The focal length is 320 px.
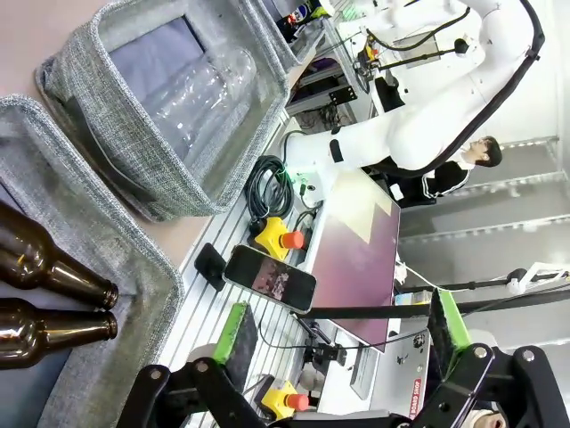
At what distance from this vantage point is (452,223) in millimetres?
2902

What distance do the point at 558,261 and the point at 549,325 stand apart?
0.59m

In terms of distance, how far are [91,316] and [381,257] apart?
0.93m

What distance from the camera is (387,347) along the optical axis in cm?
96.8

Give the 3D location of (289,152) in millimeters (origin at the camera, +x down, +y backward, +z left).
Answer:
(-171, -829, -12)

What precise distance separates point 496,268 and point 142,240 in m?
2.95

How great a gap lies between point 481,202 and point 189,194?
10.777 ft

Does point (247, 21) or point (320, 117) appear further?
point (320, 117)

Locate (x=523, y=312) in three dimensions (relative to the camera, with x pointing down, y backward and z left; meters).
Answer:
(0.760, -2.039, -1.932)

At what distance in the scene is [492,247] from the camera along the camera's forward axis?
2.52 metres

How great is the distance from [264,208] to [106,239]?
0.48 metres

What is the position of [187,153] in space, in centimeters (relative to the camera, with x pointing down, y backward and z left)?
(-7.3, -34.7, 11.0)

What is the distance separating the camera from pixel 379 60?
6.407 feet

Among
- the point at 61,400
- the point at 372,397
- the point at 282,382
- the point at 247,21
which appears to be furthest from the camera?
the point at 372,397

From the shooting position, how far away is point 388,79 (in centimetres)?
212.0

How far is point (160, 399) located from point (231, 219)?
0.59 meters

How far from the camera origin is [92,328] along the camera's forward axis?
8.48 inches

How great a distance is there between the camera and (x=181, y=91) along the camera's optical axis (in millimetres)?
367

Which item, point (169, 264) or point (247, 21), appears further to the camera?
point (247, 21)

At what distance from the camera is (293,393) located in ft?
2.02

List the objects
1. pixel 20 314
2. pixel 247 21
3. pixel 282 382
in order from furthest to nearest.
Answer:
pixel 282 382, pixel 247 21, pixel 20 314

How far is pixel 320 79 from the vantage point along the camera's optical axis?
1.99m

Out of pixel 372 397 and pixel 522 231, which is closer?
pixel 372 397
